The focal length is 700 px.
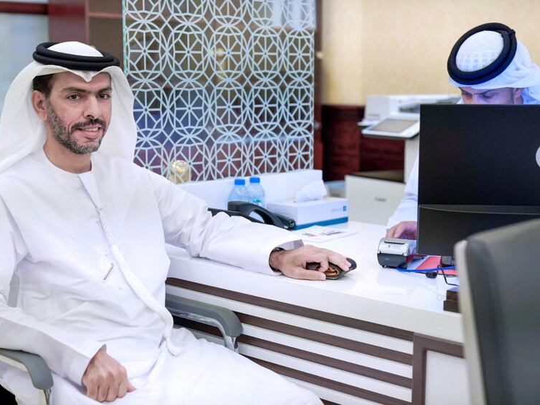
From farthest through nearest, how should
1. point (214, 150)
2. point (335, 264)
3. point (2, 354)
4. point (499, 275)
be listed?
point (214, 150)
point (335, 264)
point (2, 354)
point (499, 275)

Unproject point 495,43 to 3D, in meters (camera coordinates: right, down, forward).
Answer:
(0.71, -0.50, 2.20)

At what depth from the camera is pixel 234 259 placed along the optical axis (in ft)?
7.04

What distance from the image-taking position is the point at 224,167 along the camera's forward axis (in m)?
2.89

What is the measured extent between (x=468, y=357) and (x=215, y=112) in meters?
2.00

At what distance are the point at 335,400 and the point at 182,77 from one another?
1428mm

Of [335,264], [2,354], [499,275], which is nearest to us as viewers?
[499,275]

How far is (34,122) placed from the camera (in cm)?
198

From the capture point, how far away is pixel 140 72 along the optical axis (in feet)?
8.47

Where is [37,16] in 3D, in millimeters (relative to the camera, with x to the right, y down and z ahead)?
(-1702, -1365, 5081)

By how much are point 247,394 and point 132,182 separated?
0.75 meters

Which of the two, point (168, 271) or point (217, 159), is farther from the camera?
point (217, 159)

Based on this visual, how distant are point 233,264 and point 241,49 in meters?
1.09

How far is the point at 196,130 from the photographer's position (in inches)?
110

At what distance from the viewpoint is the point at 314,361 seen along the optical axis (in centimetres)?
197

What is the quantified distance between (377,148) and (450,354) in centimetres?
469

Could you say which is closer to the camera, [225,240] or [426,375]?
[426,375]

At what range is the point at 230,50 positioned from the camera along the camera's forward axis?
2.83 m

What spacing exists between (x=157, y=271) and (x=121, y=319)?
207mm

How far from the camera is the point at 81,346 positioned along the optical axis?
1714 mm

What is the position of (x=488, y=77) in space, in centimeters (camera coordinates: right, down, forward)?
(68, -39, 218)

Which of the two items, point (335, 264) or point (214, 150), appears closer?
point (335, 264)

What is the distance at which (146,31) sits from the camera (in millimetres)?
2552
